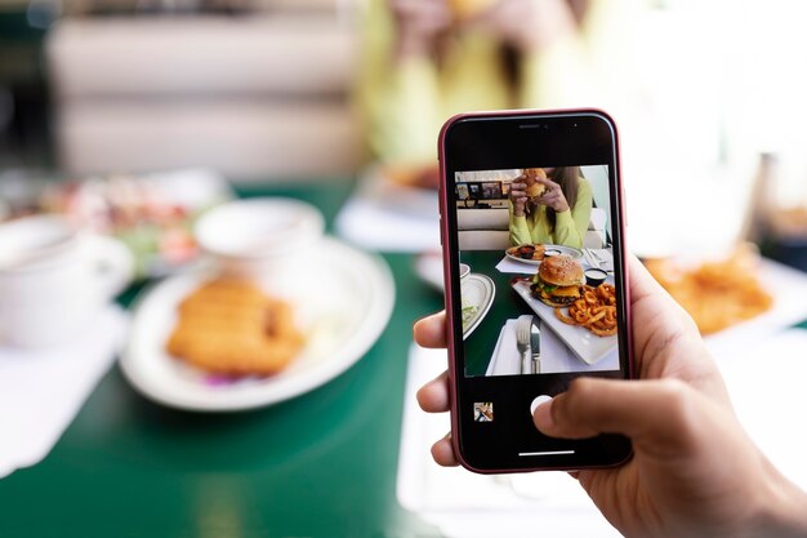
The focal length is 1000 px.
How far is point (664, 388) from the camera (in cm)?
63.7
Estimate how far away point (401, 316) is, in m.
1.031
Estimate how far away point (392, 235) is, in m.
1.245
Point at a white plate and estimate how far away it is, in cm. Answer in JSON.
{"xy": [319, 311], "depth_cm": 103.8}
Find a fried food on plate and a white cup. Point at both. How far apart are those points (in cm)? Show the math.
Fried food on plate: pixel (235, 330), depth ≈ 94.0 cm
White cup: pixel (258, 235), depth ≈ 109.8 cm
Offset across the image ≈ 9.5 cm
Depth offset = 109.8 − 94.0 = 15.8 cm
Straight-line distance = √(offset across the image² + depth offset²) = √(9.5² + 15.8²) = 18.4 cm
